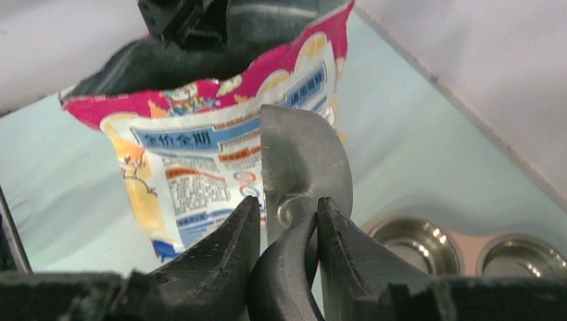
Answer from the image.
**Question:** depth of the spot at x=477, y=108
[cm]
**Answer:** approximately 68.2 cm

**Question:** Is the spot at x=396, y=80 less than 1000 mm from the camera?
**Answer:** yes

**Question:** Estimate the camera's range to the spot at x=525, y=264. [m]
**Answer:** approximately 0.542 m

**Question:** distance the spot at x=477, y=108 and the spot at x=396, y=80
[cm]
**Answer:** approximately 14.8 cm

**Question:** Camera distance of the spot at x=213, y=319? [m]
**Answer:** approximately 0.062 m

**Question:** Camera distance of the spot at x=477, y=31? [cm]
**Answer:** approximately 60.5 cm

